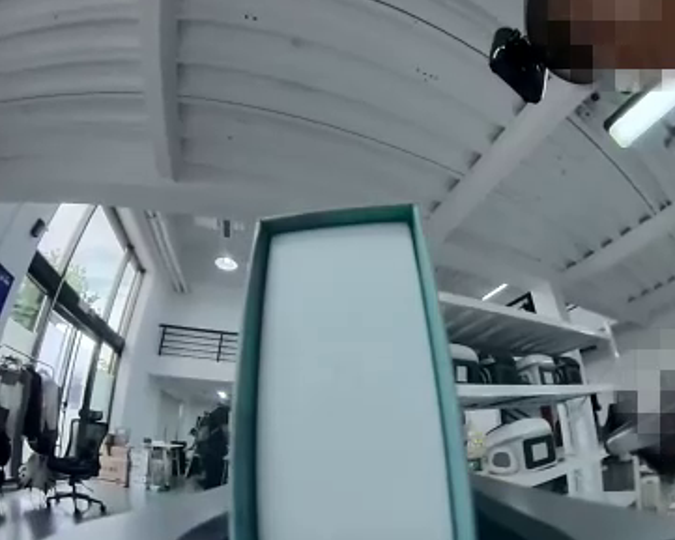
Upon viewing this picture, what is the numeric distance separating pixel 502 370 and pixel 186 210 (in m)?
2.231

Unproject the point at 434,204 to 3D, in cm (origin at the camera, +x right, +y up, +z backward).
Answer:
(75.1, 53.2, -215.6)

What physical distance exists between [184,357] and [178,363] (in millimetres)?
196

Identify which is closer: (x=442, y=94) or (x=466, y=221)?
(x=442, y=94)

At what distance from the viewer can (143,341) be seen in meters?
5.557

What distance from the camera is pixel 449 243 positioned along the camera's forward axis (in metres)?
2.231

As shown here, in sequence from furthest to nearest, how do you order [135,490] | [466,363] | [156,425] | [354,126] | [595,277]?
[156,425], [135,490], [595,277], [354,126], [466,363]

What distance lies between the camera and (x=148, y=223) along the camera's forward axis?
5.271m

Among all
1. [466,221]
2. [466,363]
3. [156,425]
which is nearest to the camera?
[466,363]

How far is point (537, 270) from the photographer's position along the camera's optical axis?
8.257 ft

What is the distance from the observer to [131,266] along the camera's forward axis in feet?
18.443

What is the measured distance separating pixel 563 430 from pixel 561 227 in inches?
73.32

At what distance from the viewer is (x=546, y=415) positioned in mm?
3959

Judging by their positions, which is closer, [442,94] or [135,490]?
[442,94]

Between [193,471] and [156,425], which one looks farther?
[156,425]

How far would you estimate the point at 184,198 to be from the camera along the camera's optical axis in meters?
1.774

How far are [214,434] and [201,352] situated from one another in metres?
4.092

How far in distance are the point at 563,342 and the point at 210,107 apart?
9.424 ft

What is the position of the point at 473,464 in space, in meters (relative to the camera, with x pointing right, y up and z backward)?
(0.538, -0.755, -0.860)

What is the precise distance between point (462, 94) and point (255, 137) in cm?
123.8

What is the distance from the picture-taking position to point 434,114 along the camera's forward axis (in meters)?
1.554

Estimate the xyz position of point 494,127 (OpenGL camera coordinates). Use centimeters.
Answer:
(94.0, 92.2, -156.3)

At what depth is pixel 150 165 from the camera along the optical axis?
1.699 m
